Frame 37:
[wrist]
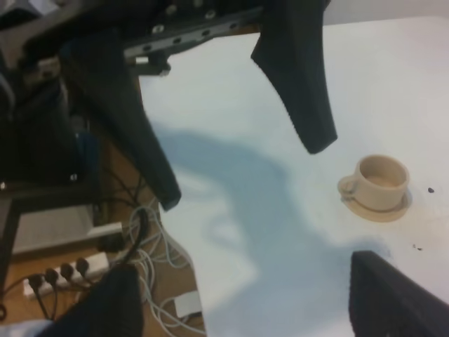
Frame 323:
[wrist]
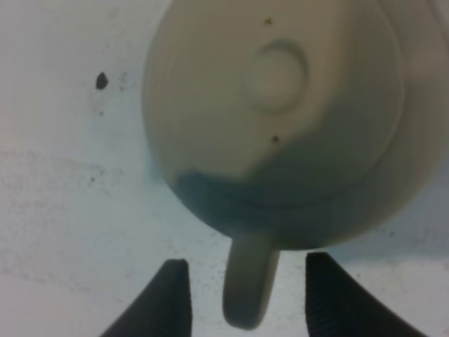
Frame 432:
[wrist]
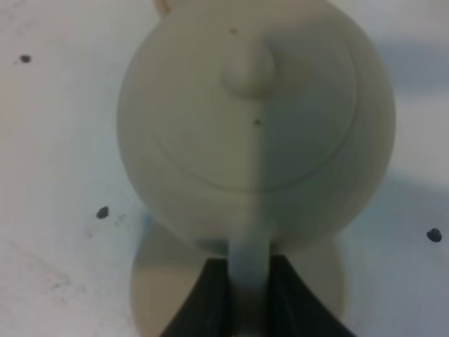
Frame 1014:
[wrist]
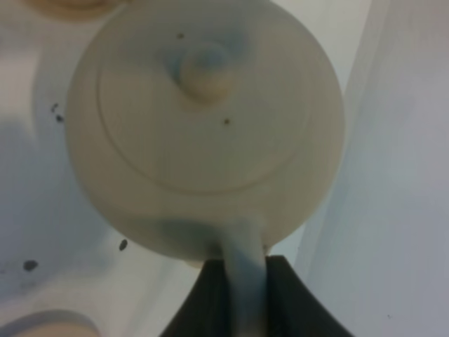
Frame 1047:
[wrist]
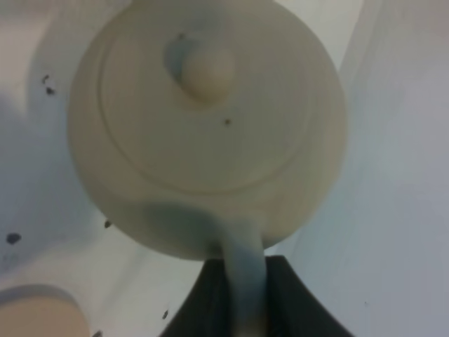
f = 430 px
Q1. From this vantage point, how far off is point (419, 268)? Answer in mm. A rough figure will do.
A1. 455

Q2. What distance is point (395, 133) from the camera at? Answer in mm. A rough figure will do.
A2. 450

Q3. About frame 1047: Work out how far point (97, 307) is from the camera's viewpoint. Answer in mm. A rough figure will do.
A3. 272

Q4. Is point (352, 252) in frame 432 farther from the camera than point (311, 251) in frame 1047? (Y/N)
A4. N.

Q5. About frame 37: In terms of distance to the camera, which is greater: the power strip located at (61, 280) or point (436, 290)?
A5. power strip located at (61, 280)

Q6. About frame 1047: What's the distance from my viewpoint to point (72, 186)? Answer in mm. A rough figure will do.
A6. 225

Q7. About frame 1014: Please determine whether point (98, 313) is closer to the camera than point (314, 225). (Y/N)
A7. Y.

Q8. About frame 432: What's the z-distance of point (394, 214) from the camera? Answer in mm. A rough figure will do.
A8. 252

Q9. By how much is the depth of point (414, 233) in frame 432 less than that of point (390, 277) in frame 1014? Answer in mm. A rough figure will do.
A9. 216

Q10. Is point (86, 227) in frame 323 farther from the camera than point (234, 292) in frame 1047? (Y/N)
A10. Y.

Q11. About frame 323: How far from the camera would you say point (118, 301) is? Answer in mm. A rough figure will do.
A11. 196

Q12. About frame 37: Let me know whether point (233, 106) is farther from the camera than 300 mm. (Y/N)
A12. Y.

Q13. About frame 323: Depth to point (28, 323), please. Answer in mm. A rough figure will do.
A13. 206

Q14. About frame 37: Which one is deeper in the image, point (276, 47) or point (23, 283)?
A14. point (23, 283)

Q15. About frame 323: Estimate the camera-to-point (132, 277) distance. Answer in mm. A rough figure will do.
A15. 193

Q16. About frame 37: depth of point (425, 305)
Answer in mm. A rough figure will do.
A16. 86

